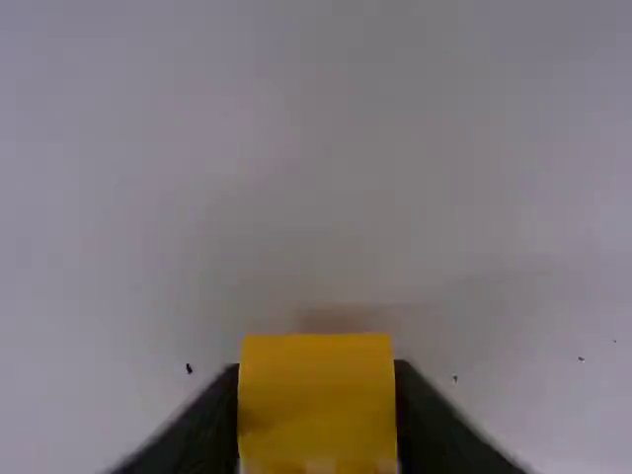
> What's the 3D distance the point at 365,430 to the small yellow block at pixel 316,406?
1.0 cm
> Estimate the camera's range to the small yellow block at pixel 316,406.
7.5 cm
> What is the distance between the camera and the point at 286,82?
7.1 cm
> I need to know: is the point at 234,242 over 4 cm from the camera? (Y/N)
Y
> Say the depth of the point at 497,325.
9.1 cm
> So how far is the point at 395,193 from the point at 286,82?
3.0 cm
> quick q: the point at 365,430 under 3 cm from the cam? (Y/N)
N
> the depth at the point at 115,271?
8.9 cm
